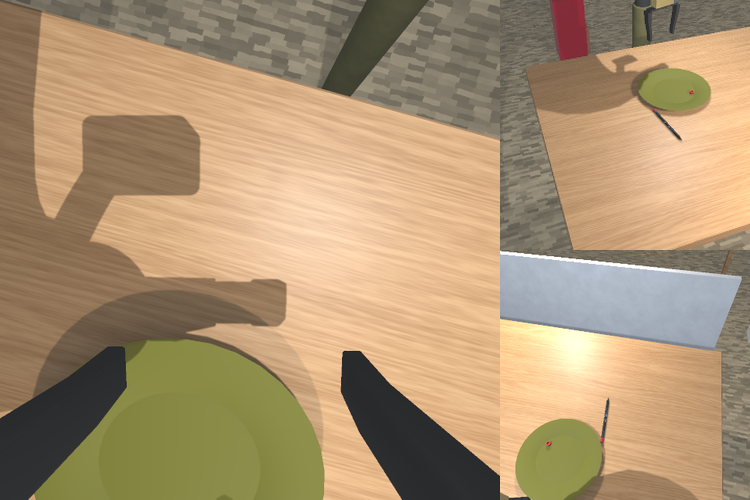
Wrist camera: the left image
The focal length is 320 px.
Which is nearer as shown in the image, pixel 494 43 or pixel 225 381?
pixel 225 381

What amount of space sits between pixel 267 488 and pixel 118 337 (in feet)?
0.55

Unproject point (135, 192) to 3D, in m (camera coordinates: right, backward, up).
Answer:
(-0.083, -0.231, 0.042)

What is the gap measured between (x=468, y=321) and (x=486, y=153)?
12.1 cm

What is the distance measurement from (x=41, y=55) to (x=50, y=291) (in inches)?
6.63

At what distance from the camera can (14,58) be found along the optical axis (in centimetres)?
22.1

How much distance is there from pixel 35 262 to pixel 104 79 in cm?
14.3

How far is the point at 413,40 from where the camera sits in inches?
41.79

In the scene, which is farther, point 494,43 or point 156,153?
point 494,43

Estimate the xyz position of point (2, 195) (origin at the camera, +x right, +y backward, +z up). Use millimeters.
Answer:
(-182, -234, 41)

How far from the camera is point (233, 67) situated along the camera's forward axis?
0.22 meters

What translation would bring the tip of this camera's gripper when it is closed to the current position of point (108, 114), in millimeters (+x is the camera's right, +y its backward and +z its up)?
(-93, -99, 143)

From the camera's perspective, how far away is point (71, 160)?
0.23 meters

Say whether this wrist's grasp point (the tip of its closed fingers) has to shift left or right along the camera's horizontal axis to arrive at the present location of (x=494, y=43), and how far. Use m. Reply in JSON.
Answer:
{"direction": "right", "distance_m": 0.819}

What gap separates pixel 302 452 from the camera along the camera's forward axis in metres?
0.24

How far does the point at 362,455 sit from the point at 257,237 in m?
0.19

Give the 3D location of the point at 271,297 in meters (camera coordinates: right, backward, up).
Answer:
(0.016, -0.238, -0.036)

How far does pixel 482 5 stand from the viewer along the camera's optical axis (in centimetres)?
104.0

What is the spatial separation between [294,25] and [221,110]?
1085 millimetres

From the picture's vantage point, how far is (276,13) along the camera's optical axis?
106.4cm

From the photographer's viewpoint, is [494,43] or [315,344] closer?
[315,344]

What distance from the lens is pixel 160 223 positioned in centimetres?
23.3

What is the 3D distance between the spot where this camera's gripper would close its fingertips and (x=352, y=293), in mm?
138

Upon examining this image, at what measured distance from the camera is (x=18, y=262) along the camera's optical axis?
0.24 m

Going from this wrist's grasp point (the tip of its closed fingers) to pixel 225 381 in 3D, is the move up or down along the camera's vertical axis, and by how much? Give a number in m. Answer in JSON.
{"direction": "down", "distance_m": 0.051}
